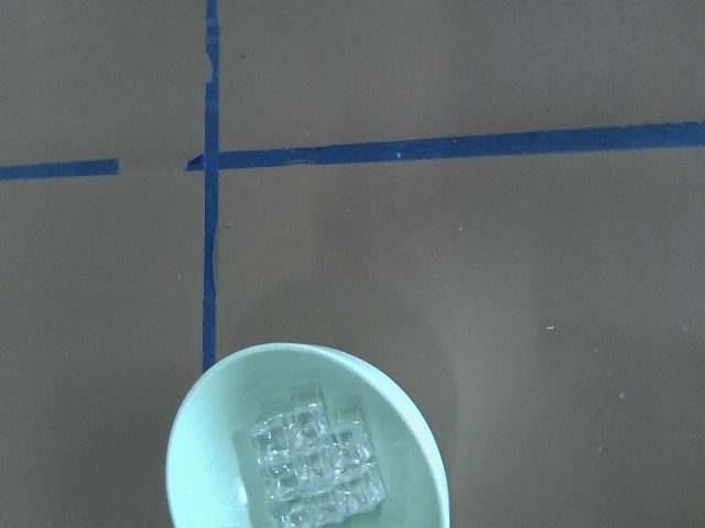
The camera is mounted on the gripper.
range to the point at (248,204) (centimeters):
29
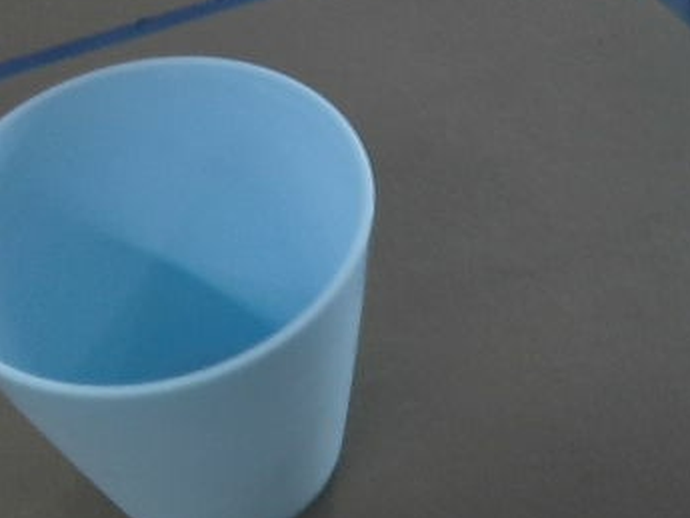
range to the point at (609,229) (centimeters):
26
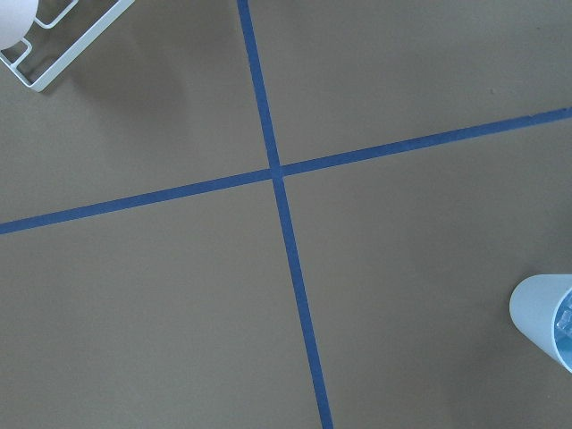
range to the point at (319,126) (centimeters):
38
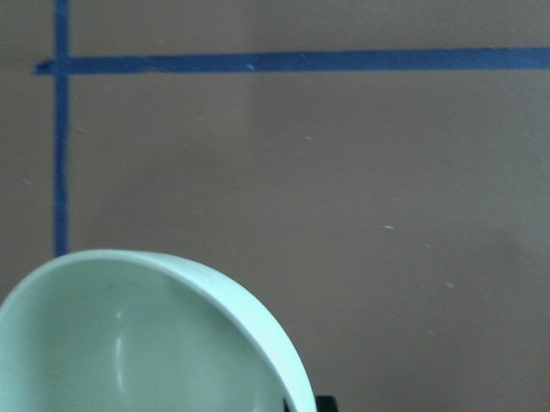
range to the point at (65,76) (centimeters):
23
